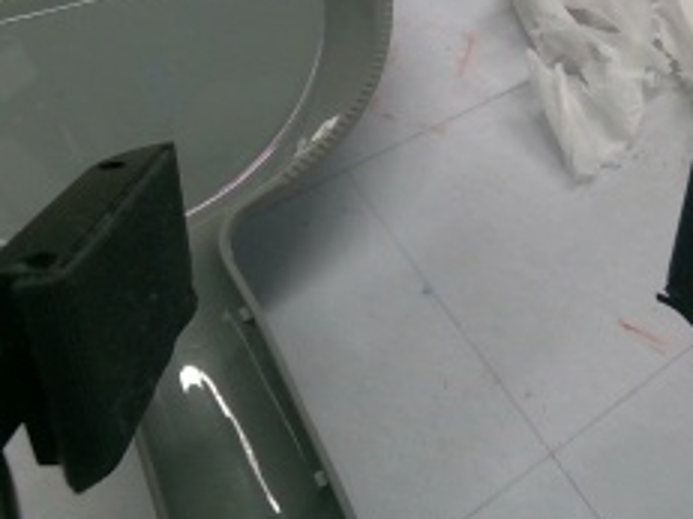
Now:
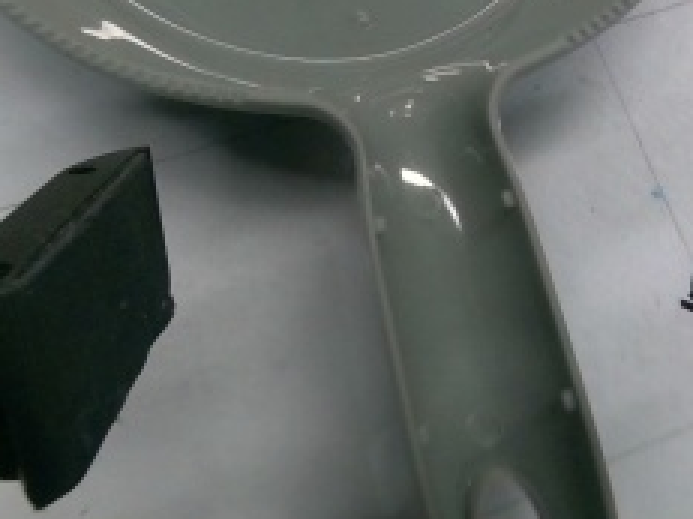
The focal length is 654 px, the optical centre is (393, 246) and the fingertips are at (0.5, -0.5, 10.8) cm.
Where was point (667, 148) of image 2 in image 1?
[429, 251]
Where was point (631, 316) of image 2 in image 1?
[423, 403]
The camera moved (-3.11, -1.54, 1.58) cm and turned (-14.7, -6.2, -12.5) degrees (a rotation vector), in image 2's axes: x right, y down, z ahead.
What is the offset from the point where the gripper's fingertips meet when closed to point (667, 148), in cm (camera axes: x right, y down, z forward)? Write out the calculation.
In image 1: (429, 251)
Lens distortion: small
With the camera's turn undone = (429, 251) rotated by (14.7, 6.2, 12.5) degrees = (520, 96)
Disparity in x = 520 − 667 = -147 px
Pixels from centre = 520 − 393 = 127 px
Depth = (focal length × move right − pixels from centre × move ahead) ÷ disparity = (654 × (-3.11) − 127 × 1.58) ÷ (-147) = (-2033.94 − 200.66) ÷ (-147) = -2234.6 ÷ (-147) = 15.2 cm
Right of the camera = (x − centre x) × depth ÷ focal length = (667 − 393) × 15.2 ÷ 654 = 6.4 cm
Down from the camera = (y − centre y) × depth ÷ focal length = (148 − 246) × 15.2 ÷ 654 = -2.3 cm
Offset = (right, down, depth) − fingertips = (6.4, -2.3, 15.2) − (0.5, -0.5, 10.8) = (5.9, -1.8, 4.4) cm
Between the fingers? no
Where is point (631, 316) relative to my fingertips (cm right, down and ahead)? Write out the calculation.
In image 1: (423, 403)
Lens distortion: small
With the camera's turn undone = (423, 403) rotated by (14.7, 6.2, 12.5) degrees = (476, 244)
Disparity in x = 476 − 631 = -155 px
Pixels from centre = 476 − 393 = 83 px
Depth = (focal length × move right − pixels from centre × move ahead) ÷ disparity = (654 × (-3.11) − 83 × 1.58) ÷ (-155) = (-2033.94 − 131.14) ÷ (-155) = -2165.08 ÷ (-155) = 14.0 cm
Right of the camera = (x − centre x) × depth ÷ focal length = (631 − 393) × 14.0 ÷ 654 = 5.1 cm
Down from the camera = (y − centre y) × depth ÷ focal length = (316 − 246) × 14.0 ÷ 654 = 1.5 cm
Offset = (right, down, depth) − fingertips = (5.1, 1.5, 14.0) − (0.5, -0.5, 10.8) = (4.6, 2.0, 3.2) cm
Between the fingers? no
